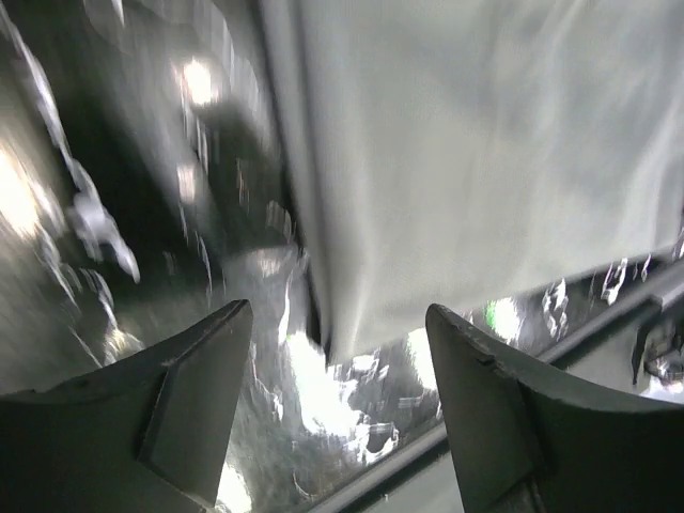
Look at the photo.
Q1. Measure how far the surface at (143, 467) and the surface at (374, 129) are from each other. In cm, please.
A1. About 13.2 cm

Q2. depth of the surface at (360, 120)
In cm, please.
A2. About 15.7 cm

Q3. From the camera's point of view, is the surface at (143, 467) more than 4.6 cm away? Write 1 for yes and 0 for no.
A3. 1

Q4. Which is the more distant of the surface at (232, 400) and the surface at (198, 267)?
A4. The surface at (198, 267)

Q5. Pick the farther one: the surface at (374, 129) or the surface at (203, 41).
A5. The surface at (374, 129)

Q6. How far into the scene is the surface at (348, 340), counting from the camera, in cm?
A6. About 19.2 cm

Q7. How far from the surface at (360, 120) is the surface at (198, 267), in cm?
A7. About 8.2 cm

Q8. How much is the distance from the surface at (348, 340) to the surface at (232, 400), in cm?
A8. About 7.6 cm

